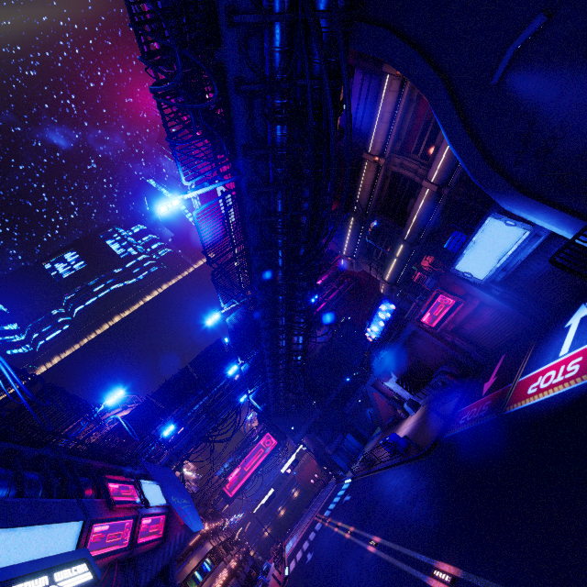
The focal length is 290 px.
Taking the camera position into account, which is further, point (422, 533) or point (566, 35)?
point (422, 533)

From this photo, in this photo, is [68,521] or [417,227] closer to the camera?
[68,521]

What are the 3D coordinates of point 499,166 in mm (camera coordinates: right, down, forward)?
(6742, -4159, 9609)

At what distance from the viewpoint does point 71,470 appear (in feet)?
42.9

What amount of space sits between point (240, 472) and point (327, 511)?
27.5 meters

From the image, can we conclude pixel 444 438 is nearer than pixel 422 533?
No

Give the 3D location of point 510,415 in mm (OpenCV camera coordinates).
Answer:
(7910, 4465, 10703)

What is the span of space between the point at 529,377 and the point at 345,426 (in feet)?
116

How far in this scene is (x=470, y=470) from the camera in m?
10.6

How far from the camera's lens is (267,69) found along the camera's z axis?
8688 millimetres

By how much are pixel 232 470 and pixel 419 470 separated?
49.3m

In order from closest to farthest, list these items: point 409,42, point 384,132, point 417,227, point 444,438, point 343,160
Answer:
point 409,42 < point 444,438 < point 384,132 < point 417,227 < point 343,160

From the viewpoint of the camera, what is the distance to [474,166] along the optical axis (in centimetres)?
981

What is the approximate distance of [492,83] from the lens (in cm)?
699

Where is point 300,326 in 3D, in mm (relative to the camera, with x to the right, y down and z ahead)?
(514, 2500, 21922)

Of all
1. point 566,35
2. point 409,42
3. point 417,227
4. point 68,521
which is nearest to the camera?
point 566,35

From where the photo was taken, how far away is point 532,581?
5.61 meters

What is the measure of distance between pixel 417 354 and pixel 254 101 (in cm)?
1939

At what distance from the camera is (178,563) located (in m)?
30.0

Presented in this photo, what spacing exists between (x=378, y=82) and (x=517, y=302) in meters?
15.2

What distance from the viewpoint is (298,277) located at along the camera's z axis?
55.0ft

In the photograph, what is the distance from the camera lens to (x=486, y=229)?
1243 cm

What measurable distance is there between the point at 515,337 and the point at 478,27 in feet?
46.9
